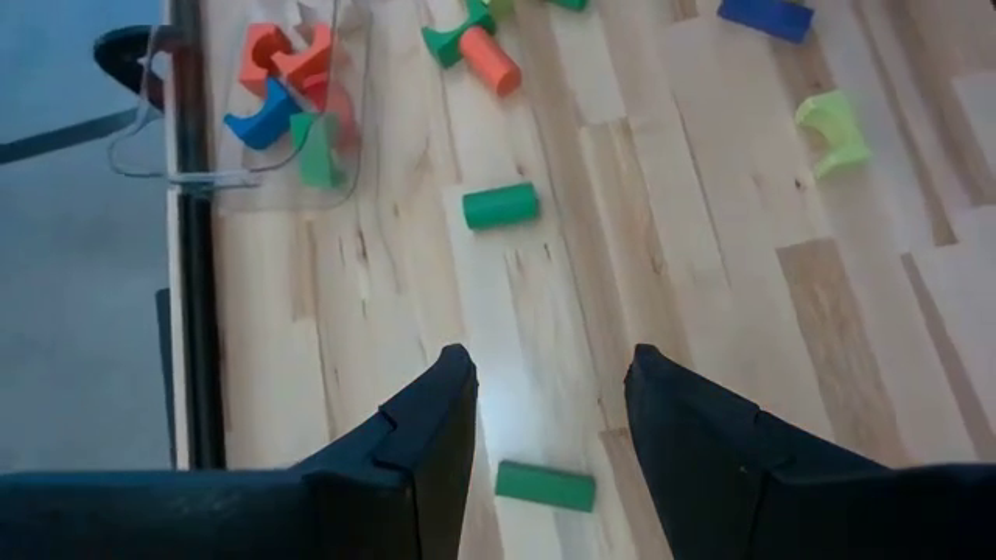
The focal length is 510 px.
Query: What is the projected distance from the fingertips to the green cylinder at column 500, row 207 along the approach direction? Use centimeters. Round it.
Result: Something like 32 cm.
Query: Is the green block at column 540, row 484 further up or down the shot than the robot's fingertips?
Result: In the shot, the green block at column 540, row 484 appears further down.
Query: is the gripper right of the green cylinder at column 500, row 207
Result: yes
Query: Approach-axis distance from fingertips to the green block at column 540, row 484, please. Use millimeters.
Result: That'd be 210 mm.
